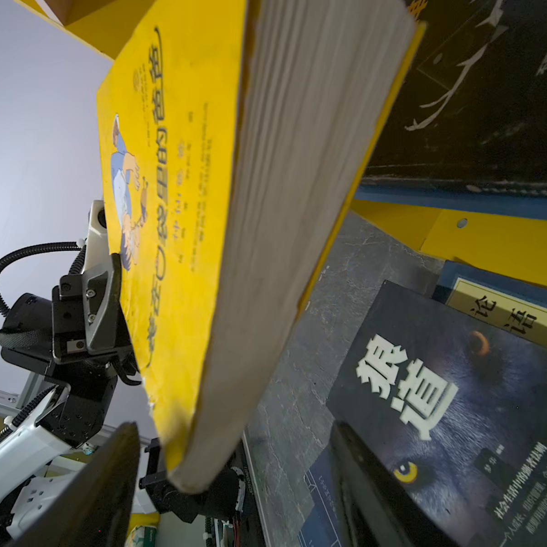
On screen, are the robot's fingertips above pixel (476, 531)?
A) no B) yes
B
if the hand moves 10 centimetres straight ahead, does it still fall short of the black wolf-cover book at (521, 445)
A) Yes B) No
B
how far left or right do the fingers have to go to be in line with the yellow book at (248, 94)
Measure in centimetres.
0.3 centimetres right
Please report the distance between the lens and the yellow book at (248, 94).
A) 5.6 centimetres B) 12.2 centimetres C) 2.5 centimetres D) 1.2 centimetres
A
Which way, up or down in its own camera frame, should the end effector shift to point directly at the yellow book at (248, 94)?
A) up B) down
A
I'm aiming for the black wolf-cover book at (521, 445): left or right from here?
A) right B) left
A
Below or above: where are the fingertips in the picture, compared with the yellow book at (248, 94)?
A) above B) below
B
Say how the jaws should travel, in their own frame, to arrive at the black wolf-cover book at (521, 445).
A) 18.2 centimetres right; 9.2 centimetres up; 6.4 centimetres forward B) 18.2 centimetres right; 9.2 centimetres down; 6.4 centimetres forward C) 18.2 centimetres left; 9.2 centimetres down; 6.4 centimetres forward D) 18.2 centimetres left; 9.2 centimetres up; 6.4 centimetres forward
B
